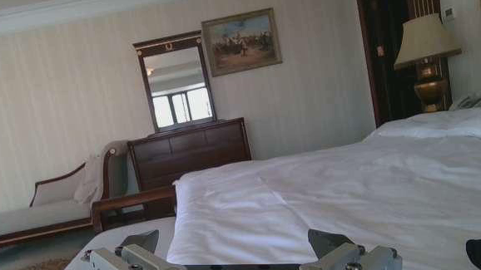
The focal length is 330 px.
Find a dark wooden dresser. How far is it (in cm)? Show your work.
Pixel: (163, 156)
Endpoints: (134, 166), (246, 138)
Size in pixels = √((246 - 134)² + (166 - 138)²) = 115 px
Actual size ≈ 112.8 cm
Depth = focal length · actual size / size in pixels = 330 · 112.8 / 115 = 323.7 cm
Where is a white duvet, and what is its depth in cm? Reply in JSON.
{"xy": [402, 192], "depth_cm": 75.1}
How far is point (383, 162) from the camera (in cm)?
106.0
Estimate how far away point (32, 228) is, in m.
2.996
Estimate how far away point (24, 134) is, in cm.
356.9
